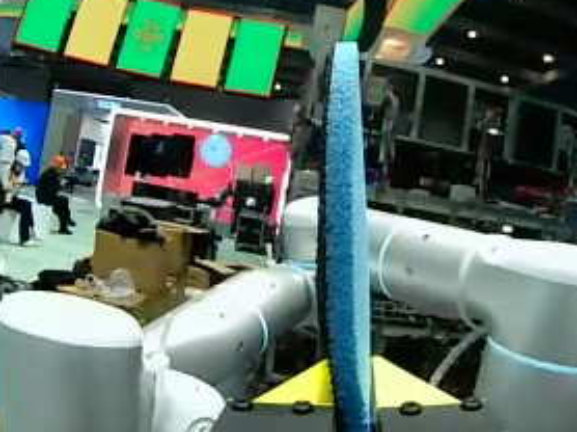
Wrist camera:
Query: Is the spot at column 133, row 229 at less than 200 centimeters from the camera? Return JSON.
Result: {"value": false}
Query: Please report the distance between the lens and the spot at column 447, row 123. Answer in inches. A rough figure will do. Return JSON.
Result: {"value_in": 91}
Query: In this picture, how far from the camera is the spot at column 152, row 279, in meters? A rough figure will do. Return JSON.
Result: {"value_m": 3.07}
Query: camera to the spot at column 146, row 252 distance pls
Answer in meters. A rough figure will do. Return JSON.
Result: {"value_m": 3.04}
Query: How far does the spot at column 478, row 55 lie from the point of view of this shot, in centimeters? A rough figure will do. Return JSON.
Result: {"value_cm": 656}
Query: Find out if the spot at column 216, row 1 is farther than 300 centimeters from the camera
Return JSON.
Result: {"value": true}
